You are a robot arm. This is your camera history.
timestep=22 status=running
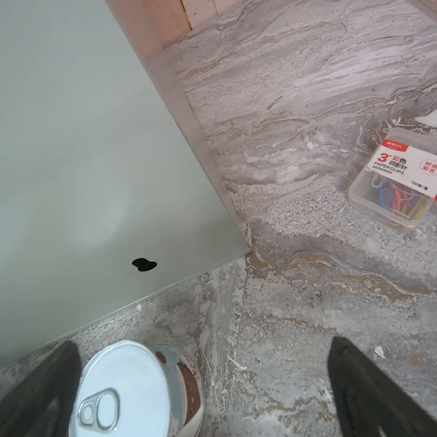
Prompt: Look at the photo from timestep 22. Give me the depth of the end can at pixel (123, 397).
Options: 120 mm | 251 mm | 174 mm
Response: 174 mm

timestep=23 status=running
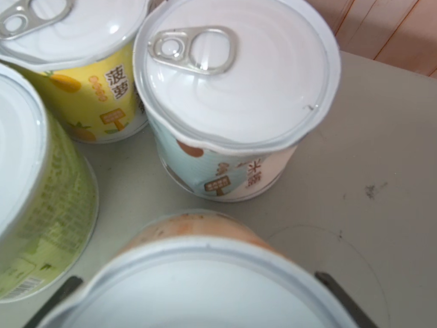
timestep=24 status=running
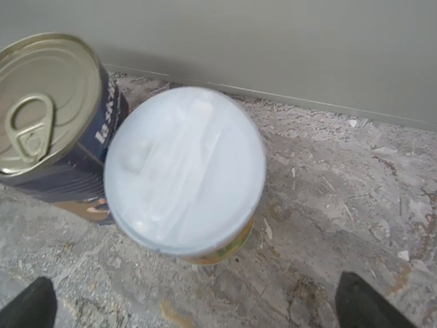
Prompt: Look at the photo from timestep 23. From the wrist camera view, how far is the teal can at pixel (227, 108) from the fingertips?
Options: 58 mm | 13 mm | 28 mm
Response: 58 mm

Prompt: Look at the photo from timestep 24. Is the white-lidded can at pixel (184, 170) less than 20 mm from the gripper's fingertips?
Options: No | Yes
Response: No

